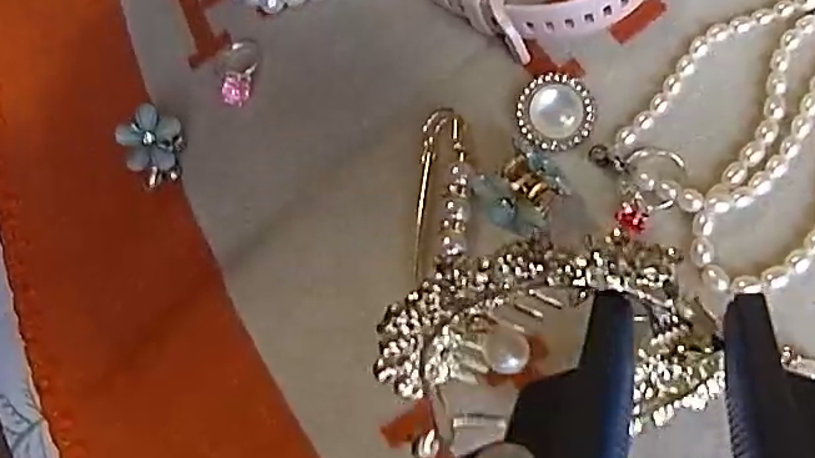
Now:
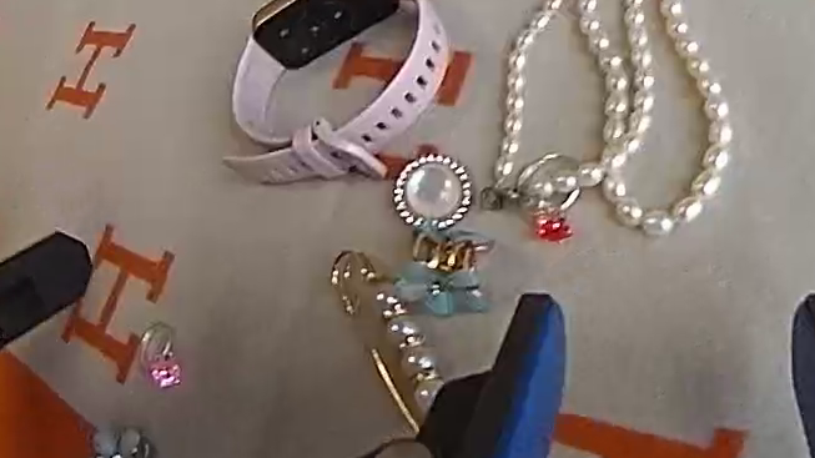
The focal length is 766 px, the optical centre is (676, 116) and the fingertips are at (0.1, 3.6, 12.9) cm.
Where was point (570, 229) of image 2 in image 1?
[644, 231]
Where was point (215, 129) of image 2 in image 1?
out of view
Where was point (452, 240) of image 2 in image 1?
[544, 172]
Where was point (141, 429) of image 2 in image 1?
[184, 123]
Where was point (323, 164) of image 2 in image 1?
[478, 18]
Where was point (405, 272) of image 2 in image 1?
[490, 173]
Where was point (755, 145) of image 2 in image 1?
out of view
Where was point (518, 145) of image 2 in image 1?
[651, 124]
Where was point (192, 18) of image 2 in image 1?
out of view
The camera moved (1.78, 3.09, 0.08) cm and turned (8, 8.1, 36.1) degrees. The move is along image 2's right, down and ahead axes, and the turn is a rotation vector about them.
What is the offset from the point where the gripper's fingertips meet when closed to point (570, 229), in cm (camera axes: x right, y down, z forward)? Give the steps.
In image 1: (644, 231)
Lens distortion: small
With the camera's turn undone = (644, 231) rotated by (-8, -8.1, -36.1) degrees = (650, 368)
Parallax in y = 368 - 229 = 139 px
Pixels from centre = 368 - 116 = 252 px
Depth = (focal length · move down - pixels from centre · move ahead) / parallax = (766 · 3.09 - 252 · 0.08) / 139 = (2366.94 - 20.16) / 139 = 2346.78 / 139 = 16.9 cm
Right of the camera = (x - centre x) · depth / focal length = (570 - 676) · 16.9 / 766 = -2.3 cm
Down from the camera = (y - centre y) · depth / focal length = (229 - 116) · 16.9 / 766 = 2.5 cm
From the fingertips = (right, down, depth) - fingertips = (-2.3, 2.5, 16.9) - (0.1, 3.6, 12.9) = (-2.4, -1.1, 4.0) cm
Between the fingers? no
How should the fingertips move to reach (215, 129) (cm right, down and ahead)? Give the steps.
In image 1: out of view, so can't triangulate
Estimated depth ≈ 21.3 cm
Right of the camera ≈ -14.8 cm
Down from the camera ≈ 0.4 cm
From the fingertips = (right, down, depth) - fingertips = (-14.8, 0.4, 21.3) - (0.1, 3.6, 12.9) = (-14.9, -3.2, 8.4) cm
Between the fingers? no
